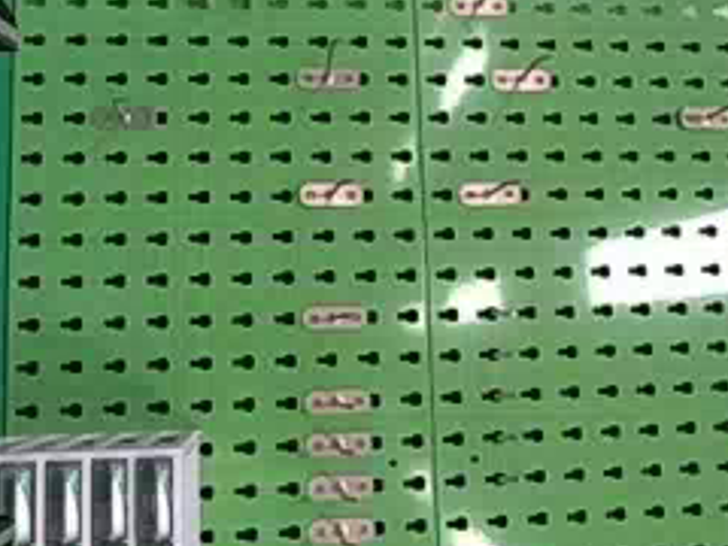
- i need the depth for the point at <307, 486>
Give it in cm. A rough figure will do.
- 76 cm
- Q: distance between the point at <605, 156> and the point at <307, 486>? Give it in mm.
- 559 mm
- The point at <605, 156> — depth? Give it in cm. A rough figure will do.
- 86 cm
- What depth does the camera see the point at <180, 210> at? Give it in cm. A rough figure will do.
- 78 cm
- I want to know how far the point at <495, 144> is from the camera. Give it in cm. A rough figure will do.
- 85 cm
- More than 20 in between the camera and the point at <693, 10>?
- Yes
